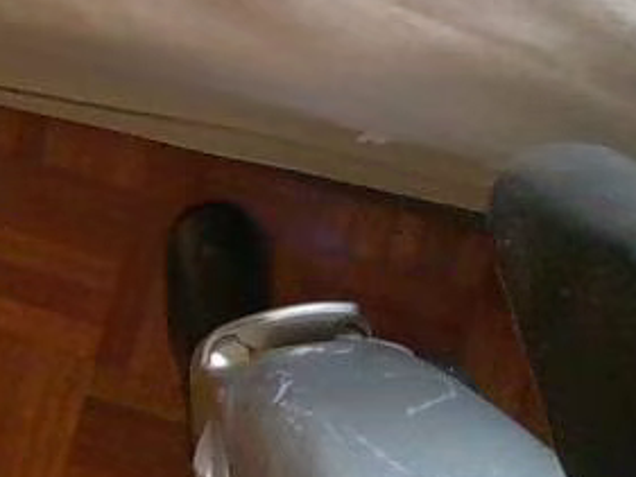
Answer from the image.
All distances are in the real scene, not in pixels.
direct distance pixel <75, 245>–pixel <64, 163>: 62 mm
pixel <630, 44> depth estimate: 242 mm
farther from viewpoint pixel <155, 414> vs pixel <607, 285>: pixel <155, 414>
